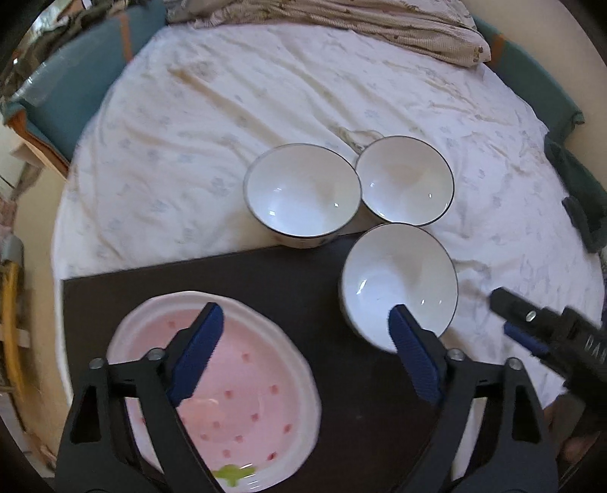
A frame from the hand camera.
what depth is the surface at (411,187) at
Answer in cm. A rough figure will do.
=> Roughly 27 centimeters.
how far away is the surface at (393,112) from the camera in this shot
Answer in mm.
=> Roughly 320 millimeters.
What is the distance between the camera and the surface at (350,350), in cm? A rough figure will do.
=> Roughly 21 centimeters.
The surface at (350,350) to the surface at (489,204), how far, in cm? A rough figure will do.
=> Roughly 30 centimeters.
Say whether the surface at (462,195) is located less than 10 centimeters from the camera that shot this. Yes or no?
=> No.
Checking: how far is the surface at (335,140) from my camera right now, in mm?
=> Roughly 304 millimeters.
